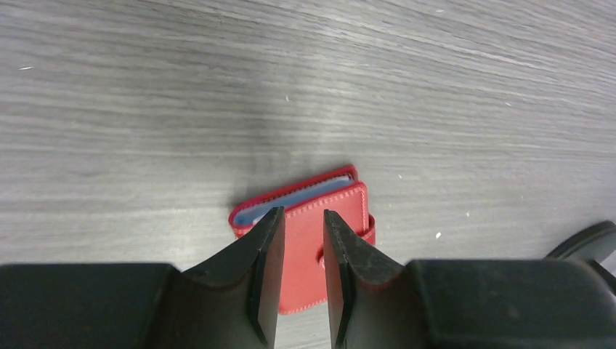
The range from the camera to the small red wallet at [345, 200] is 18 cm.
